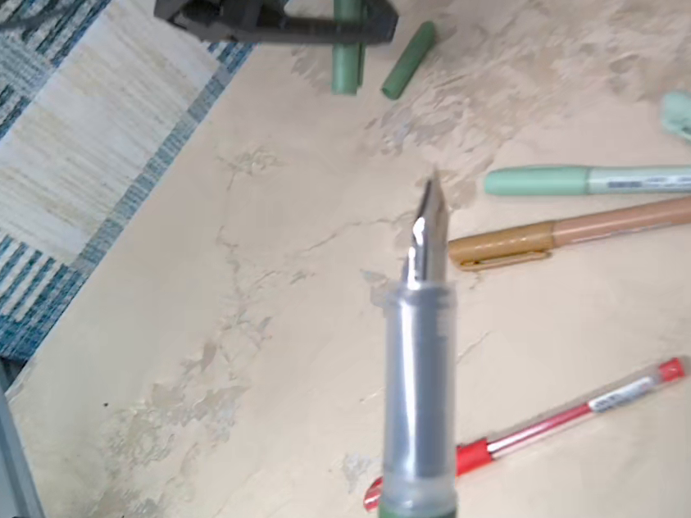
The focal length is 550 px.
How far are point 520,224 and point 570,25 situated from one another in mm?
130

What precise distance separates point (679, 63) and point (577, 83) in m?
0.052

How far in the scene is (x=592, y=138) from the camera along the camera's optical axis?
0.919 feet

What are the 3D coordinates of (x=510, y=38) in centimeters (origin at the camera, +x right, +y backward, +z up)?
(10.8, -35.4, 13.3)

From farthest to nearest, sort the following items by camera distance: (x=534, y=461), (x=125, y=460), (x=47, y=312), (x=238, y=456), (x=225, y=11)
(x=47, y=312), (x=125, y=460), (x=238, y=456), (x=225, y=11), (x=534, y=461)

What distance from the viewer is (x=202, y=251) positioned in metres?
0.456

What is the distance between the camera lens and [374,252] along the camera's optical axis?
33.8 centimetres

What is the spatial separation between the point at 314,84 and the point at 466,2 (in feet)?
0.452

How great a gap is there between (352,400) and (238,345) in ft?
0.361

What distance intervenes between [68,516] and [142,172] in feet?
1.103

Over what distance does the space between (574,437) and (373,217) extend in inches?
7.11

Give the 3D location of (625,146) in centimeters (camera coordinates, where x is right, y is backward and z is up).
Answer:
(14.1, -26.6, 5.3)

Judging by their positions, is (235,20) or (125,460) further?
(125,460)

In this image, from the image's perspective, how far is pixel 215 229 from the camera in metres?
0.459

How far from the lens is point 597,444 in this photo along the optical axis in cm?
21.0

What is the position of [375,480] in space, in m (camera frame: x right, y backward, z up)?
(0.015, -0.258, -0.098)

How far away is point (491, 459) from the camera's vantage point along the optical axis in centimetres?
22.9

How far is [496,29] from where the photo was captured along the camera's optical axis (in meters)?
0.365

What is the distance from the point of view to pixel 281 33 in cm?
25.3

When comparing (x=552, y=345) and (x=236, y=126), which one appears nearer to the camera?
(x=552, y=345)

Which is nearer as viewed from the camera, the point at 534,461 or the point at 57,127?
the point at 534,461

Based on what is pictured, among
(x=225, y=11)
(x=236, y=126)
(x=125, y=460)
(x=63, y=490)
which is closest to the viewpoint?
(x=225, y=11)

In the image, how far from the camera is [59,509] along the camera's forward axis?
1.346 ft
